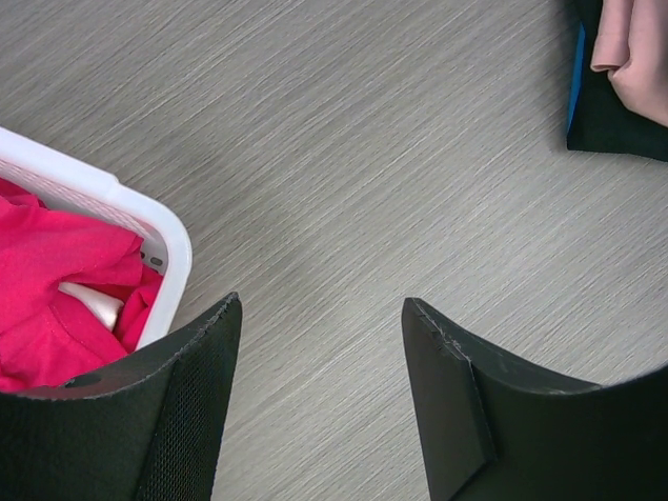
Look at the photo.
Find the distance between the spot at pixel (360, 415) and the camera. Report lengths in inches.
~14.1 in
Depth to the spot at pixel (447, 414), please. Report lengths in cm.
~9.6 cm
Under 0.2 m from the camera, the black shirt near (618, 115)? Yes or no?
No
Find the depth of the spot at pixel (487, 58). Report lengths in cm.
~36.3 cm
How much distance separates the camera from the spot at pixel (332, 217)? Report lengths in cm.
~35.6 cm
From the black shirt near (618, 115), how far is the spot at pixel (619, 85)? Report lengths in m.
~0.027 m
